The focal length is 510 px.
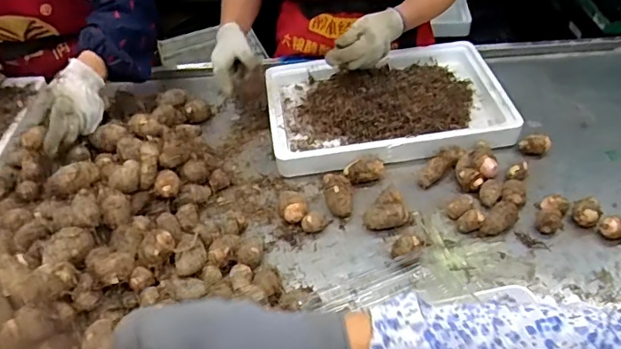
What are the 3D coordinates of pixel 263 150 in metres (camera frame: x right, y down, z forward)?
(-0.091, -0.047, 1.018)

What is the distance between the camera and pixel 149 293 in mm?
725

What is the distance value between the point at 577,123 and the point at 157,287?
789mm

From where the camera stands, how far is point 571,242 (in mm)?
763

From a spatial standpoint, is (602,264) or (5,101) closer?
(602,264)

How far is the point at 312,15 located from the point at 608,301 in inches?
31.26

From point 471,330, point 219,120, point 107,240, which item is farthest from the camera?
point 219,120

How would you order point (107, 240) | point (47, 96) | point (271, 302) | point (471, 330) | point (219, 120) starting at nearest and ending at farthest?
1. point (471, 330)
2. point (271, 302)
3. point (107, 240)
4. point (47, 96)
5. point (219, 120)

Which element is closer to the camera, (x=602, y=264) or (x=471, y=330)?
(x=471, y=330)

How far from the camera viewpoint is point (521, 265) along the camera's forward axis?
29.23 inches

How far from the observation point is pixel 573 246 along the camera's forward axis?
761 mm

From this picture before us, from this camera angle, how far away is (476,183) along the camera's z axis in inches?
33.18

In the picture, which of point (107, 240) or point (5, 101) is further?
point (5, 101)

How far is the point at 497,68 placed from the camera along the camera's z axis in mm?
1210

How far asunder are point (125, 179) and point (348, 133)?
40.4cm

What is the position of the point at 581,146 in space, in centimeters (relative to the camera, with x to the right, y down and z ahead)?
(48.9, -4.9, 91.1)

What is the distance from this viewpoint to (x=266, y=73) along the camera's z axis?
44.01 inches

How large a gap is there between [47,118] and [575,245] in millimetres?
863

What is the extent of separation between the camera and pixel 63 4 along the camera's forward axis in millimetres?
1067

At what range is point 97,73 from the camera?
92.2 cm

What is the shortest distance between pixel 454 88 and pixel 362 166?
28.6 centimetres

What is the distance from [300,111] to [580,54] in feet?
2.042

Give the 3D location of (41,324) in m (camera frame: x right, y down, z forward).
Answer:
(-0.326, 0.183, 0.620)
